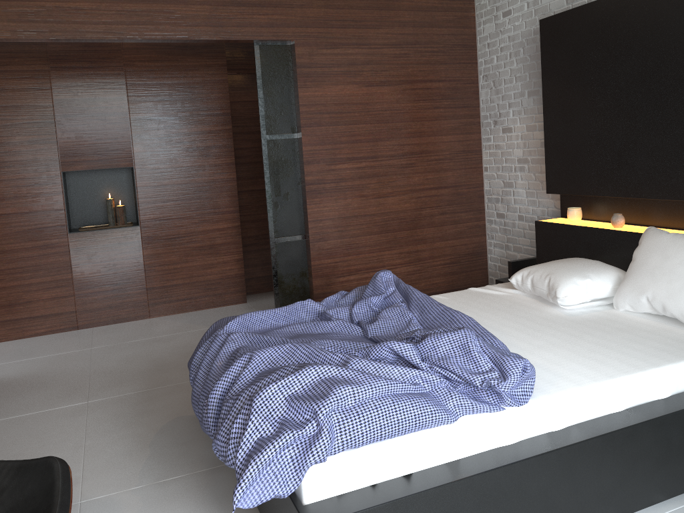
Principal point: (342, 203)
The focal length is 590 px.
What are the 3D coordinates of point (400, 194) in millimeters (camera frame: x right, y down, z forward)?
(446, -75, 4497)

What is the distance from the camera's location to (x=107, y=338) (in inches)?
179

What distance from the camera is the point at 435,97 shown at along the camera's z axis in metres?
4.56

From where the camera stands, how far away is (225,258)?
5260 mm

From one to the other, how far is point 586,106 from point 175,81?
3285mm

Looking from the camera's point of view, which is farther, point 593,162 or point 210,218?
point 210,218

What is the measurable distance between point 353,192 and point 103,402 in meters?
2.13

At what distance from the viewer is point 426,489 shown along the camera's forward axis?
1656 millimetres

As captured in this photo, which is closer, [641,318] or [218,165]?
[641,318]

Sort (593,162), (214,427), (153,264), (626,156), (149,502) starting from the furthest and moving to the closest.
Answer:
1. (153,264)
2. (593,162)
3. (626,156)
4. (149,502)
5. (214,427)

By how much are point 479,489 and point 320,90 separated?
9.96ft

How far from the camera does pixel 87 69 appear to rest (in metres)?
4.76

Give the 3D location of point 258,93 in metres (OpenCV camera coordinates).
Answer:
(-0.59, -0.77, 4.14)

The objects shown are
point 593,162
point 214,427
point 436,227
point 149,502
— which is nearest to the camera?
point 214,427

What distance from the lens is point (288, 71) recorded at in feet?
13.8

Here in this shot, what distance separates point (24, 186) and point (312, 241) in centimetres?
236

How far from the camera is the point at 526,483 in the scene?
1.79 m

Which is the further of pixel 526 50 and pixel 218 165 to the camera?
pixel 218 165

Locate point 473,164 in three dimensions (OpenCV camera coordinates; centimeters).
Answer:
(105, -31, 473)

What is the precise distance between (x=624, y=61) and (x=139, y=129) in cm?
366

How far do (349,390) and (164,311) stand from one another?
3.72 metres

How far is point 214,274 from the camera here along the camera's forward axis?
17.2ft

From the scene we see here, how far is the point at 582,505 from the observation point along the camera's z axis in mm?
1875
